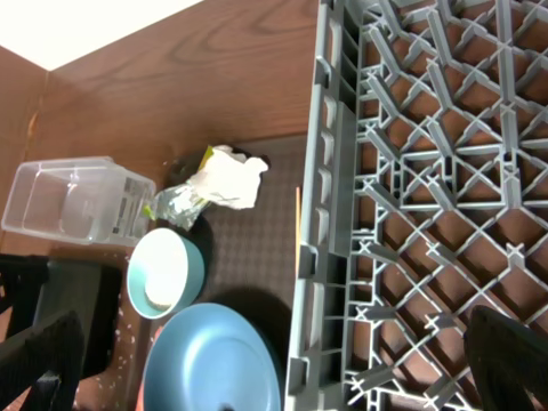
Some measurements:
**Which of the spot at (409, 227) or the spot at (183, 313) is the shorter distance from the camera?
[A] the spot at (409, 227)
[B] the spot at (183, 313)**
A

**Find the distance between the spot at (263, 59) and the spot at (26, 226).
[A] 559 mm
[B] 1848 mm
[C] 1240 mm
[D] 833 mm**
A

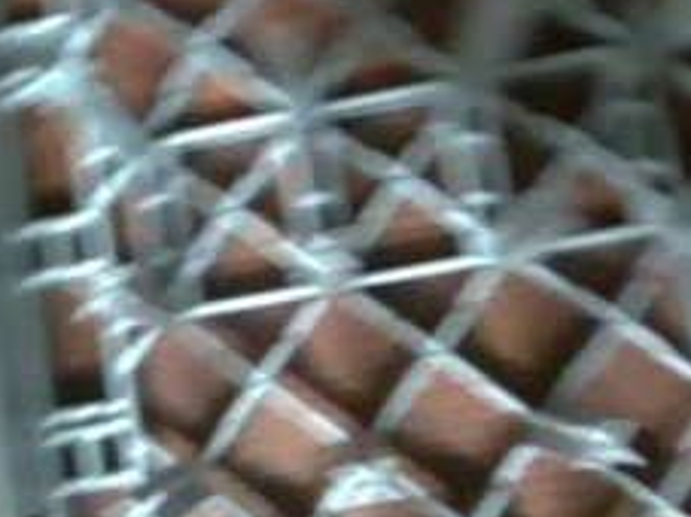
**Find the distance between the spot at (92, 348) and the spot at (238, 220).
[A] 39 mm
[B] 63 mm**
B

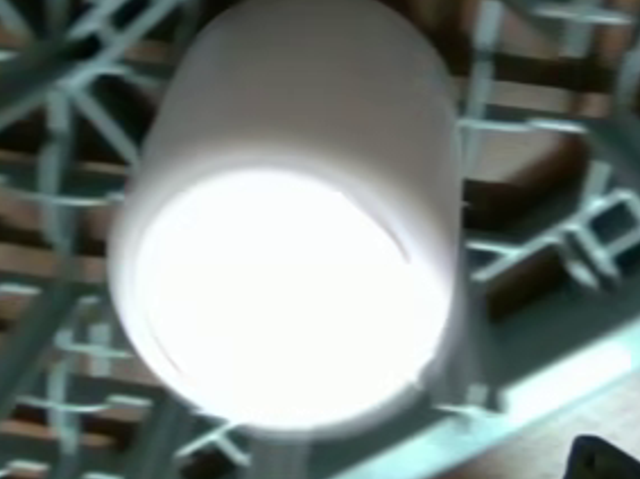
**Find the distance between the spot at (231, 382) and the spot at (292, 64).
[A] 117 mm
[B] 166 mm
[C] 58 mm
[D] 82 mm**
C

